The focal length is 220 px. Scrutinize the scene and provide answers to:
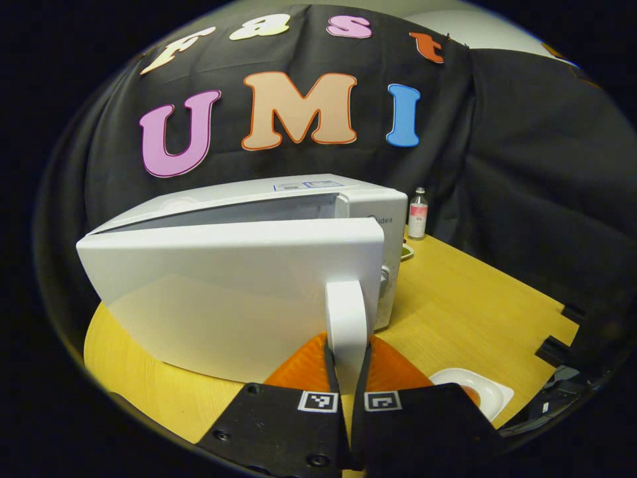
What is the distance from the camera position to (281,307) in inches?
5.40

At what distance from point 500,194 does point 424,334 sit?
83.5 centimetres

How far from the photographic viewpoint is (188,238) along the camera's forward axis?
0.391 feet

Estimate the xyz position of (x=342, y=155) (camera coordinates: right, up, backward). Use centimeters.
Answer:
(7.1, 30.5, -63.3)

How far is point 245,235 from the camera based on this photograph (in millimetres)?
120

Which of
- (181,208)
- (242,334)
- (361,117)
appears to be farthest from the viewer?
(361,117)

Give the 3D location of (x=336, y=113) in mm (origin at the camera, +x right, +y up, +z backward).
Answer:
(40, 451, -565)

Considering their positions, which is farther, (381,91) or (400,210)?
(381,91)

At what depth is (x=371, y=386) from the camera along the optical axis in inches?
2.76

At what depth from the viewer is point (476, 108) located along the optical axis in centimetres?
61.6

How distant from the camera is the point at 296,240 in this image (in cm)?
11.9

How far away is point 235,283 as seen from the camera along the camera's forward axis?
0.420 feet

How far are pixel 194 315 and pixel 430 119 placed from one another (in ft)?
3.204

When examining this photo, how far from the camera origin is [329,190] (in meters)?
0.226

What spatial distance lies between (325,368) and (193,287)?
0.348 ft

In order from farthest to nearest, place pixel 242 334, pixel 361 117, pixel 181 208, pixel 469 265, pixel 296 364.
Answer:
pixel 361 117
pixel 469 265
pixel 181 208
pixel 242 334
pixel 296 364

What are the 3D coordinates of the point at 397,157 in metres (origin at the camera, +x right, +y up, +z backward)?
(0.283, 0.347, -0.691)

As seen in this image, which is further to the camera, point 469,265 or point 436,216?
point 436,216

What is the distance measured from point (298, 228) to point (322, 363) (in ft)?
0.284

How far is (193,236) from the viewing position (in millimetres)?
120

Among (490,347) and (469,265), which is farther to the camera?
(469,265)

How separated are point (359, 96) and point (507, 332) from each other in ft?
2.771

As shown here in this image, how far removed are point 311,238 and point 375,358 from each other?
3.34 inches
